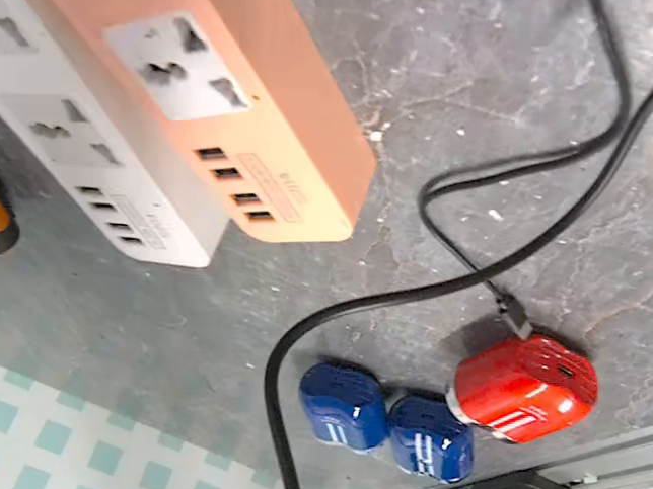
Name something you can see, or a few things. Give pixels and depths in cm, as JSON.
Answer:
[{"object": "white power strip", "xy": [2, 57], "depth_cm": 23.1}, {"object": "orange power strip", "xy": [140, 5], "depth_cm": 19.2}]

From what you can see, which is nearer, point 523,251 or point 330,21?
point 330,21

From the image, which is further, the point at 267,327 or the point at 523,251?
the point at 267,327

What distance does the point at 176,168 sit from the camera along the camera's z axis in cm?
27.1

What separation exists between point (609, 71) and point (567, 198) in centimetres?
5.5

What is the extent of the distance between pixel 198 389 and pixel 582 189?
40.8 cm

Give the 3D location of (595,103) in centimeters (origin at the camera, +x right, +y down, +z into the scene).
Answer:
(8.1, -3.9, 20.4)

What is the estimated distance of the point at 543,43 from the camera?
194mm

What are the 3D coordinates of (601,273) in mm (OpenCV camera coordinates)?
(111, 12, 265)

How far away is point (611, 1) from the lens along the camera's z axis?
0.586ft

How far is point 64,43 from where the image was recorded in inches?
8.63

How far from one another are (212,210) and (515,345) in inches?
5.86

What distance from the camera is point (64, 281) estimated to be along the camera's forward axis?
1.511ft

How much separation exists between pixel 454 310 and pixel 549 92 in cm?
13.9

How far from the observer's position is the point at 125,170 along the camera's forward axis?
261 mm

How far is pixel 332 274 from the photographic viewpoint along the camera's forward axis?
1.109 ft

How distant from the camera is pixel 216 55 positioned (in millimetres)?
197
